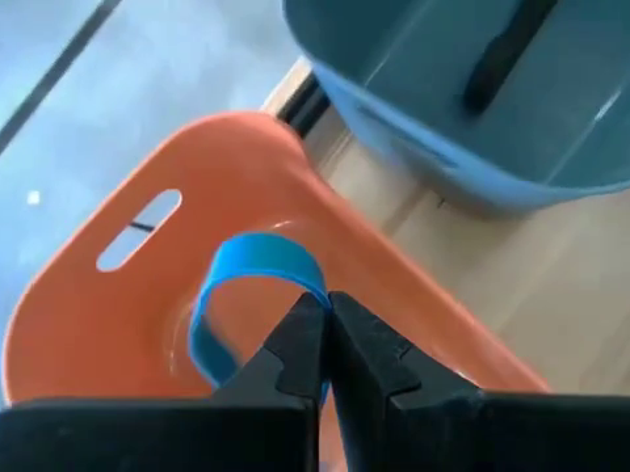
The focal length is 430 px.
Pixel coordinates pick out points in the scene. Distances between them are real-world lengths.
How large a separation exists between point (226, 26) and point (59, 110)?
1.916 feet

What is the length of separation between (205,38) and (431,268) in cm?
117.5

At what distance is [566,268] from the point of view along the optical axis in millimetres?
265

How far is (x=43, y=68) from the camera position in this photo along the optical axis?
132.0cm

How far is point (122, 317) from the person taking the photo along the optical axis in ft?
0.830

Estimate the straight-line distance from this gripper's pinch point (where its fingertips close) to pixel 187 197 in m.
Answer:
0.144

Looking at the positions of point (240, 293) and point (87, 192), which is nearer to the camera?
point (240, 293)

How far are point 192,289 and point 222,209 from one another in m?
0.073

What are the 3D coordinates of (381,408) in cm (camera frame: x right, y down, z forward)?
(1.0, 2.5, 6.3)

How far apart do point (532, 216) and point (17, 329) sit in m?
0.295

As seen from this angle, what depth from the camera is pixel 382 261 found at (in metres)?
0.254

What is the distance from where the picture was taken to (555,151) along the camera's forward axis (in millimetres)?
277

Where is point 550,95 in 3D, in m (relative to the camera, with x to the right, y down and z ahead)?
(0.152, -0.091, 0.285)

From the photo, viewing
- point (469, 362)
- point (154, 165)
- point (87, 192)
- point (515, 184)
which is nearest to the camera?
point (515, 184)

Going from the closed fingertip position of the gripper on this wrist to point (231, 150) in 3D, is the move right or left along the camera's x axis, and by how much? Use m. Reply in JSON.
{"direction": "left", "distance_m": 0.045}

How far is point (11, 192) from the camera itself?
125.2 centimetres

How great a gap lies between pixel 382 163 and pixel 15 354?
9.54 inches

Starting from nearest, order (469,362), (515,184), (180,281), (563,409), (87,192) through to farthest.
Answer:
(563,409), (515,184), (469,362), (180,281), (87,192)

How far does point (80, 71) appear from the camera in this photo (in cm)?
128.3

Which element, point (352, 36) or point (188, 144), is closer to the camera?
point (188, 144)

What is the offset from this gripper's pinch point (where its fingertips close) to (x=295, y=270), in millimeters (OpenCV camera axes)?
(-7, -12, -11)

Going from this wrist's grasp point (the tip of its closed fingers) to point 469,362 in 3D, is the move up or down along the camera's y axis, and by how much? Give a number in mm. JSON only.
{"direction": "down", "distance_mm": 55}

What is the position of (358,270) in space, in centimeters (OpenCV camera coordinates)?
(2.8, 2.3, 28.2)

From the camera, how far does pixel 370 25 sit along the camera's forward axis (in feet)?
0.925

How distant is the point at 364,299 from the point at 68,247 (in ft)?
0.575

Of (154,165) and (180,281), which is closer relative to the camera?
(154,165)

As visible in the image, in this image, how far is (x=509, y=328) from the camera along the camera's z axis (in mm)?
264
